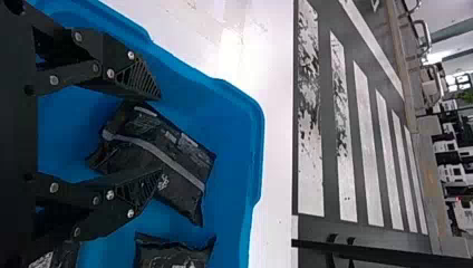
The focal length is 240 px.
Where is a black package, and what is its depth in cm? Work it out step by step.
Location: (145, 142)
Opposite edges: (103, 127), (205, 183)
Span in the image = √((205 - 103)² + (183 - 127)²) = 116 px
Real span ≈ 11.6 cm
Distance from the camera = focal length × real span / span in the image = 240 × 11.6 / 116 = 24.0 cm
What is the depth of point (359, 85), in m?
3.500
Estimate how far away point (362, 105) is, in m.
3.379
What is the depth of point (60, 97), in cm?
20.9
